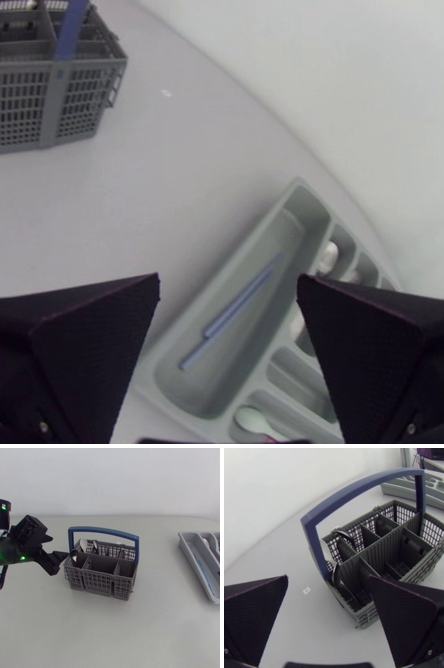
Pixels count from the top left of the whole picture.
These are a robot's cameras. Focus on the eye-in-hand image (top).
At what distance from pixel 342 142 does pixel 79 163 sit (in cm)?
56.7

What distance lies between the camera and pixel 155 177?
0.342 meters

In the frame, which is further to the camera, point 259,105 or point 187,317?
point 259,105

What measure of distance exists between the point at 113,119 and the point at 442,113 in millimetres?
654

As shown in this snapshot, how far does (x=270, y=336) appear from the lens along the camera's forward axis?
256 millimetres

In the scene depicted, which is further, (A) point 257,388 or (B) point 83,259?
(B) point 83,259

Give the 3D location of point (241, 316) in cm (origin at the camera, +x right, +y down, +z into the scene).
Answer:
(2.1, 10.5, 29.9)

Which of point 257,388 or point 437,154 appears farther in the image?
point 437,154

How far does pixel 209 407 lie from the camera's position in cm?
20.9

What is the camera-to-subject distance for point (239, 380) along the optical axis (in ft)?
0.738

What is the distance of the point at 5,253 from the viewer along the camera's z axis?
196 mm

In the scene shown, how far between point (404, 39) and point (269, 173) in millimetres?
438

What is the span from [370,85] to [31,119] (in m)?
0.630

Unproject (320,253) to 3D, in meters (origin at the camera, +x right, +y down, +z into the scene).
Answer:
(0.126, 0.042, 0.347)

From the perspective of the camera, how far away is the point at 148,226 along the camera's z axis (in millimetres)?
300

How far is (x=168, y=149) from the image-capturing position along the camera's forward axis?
0.382 metres

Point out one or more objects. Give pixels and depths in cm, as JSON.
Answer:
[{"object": "organizer", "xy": [217, 369], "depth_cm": 24.9}, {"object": "basket", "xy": [51, 74], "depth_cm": 18.8}]

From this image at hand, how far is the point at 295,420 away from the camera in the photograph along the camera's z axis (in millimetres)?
229
